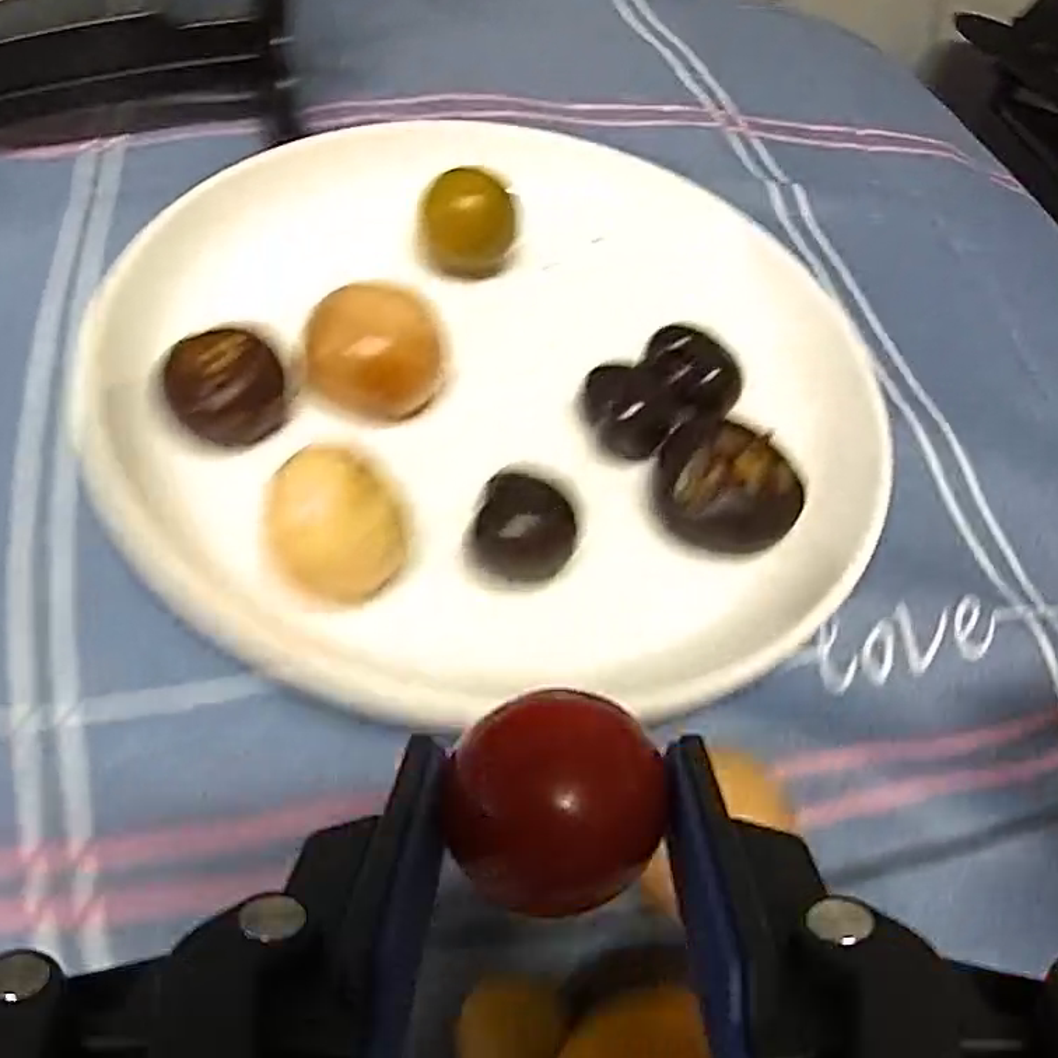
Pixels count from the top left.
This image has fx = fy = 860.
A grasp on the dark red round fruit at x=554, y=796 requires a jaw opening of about three centimetres.
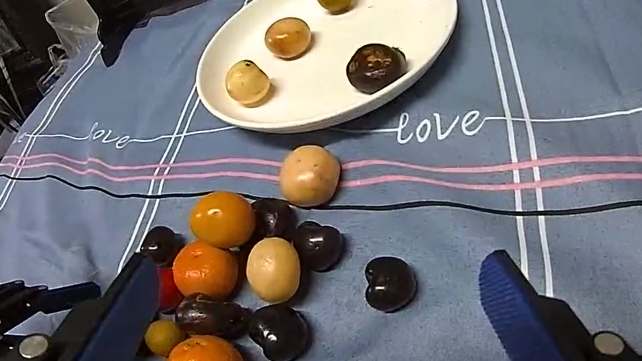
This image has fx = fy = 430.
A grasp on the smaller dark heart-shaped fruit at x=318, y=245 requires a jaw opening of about three centimetres.
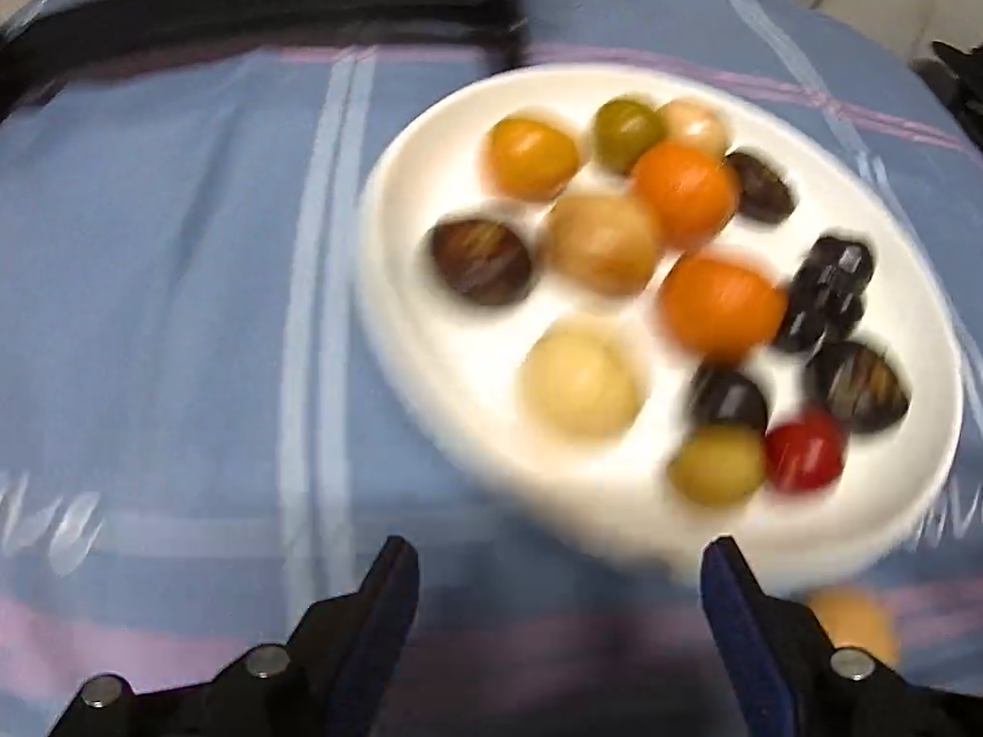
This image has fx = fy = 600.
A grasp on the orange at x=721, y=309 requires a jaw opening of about four centimetres.
